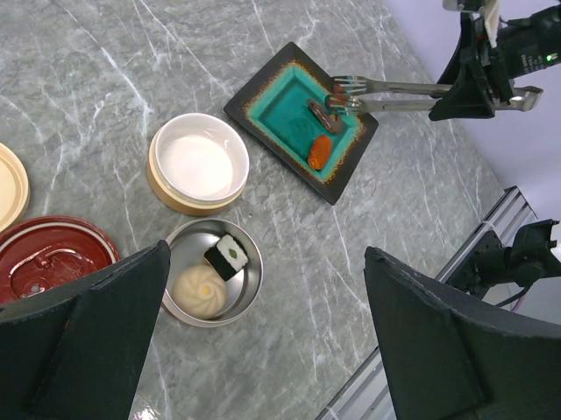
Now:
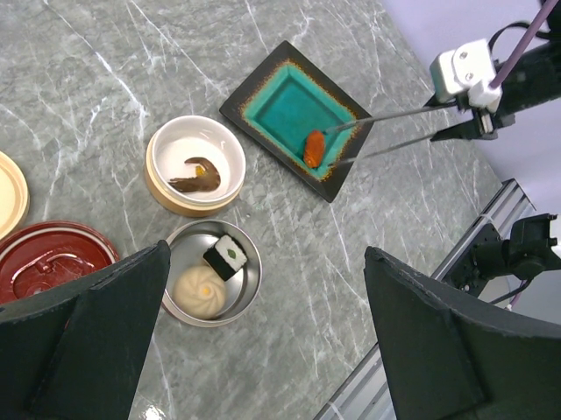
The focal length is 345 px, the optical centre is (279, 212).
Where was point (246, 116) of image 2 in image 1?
[251, 116]
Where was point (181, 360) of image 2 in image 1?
[178, 360]
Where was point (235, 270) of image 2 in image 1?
[236, 270]
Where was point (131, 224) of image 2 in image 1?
[131, 221]
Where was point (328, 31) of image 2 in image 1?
[334, 33]
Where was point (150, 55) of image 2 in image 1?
[155, 52]
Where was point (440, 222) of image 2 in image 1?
[442, 228]
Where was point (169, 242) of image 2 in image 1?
[169, 242]
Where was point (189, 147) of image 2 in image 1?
[193, 145]
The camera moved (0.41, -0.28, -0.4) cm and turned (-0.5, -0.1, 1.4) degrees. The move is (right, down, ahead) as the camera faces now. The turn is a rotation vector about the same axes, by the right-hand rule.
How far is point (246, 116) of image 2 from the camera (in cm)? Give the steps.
In image 1: (251, 116)
Lens distortion: small
Without the rotation = (251, 116) rotated by (0.5, 0.1, -1.4) degrees = (249, 113)
Disparity in x = 249 - 246 = 3 px, too small to triangulate
Estimated depth ≈ 48.9 cm
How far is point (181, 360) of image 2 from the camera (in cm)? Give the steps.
In image 1: (178, 360)
Lens distortion: small
Without the rotation = (178, 360) rotated by (0.5, 0.1, -1.4) degrees = (183, 359)
Disparity in x = 183 - 181 = 2 px, too small to triangulate
Estimated depth ≈ 37.2 cm
